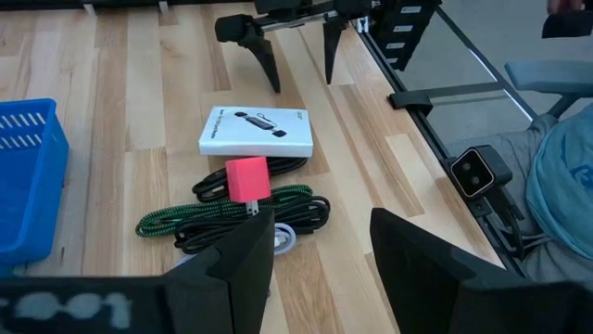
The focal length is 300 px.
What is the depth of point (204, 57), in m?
0.436
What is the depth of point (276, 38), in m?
0.481
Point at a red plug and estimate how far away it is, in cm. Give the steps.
Location: (247, 175)
Edges: (229, 189), (269, 184)
Apparent size = sqrt((269 - 229)^2 + (189 - 184)^2) = 40 px
Physical size: about 3.7 cm
Depth = focal length * physical size / apparent size = 300 * 3.7 / 40 = 27.8 cm
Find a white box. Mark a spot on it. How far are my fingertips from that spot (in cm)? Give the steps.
Where the fingertips would meet: at (326, 222), depth: about 11.0 cm
White box: at (246, 130), depth: about 32.4 cm
Forward = object depth - fingertip depth = 32.4 - 11.0 = 21.4 cm
Right of the fingertips: about -6.7 cm
Down from the fingertips: about -6.2 cm
Straight-line distance = sqrt(forward^2 + right^2 + down^2) = sqrt(21.4^2 + (-6.7)^2 + (-6.2)^2) = 23.3 cm
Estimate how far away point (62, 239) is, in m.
0.273
